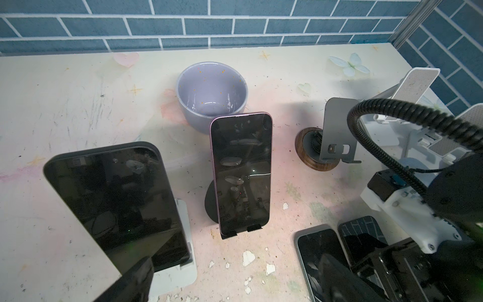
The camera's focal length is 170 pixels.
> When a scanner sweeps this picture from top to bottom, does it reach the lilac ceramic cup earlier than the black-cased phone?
yes
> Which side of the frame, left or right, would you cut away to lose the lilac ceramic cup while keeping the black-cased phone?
right
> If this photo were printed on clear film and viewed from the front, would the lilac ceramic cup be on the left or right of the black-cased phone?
right
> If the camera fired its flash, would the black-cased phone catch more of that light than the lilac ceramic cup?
yes
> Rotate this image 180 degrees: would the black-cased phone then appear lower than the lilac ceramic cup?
no
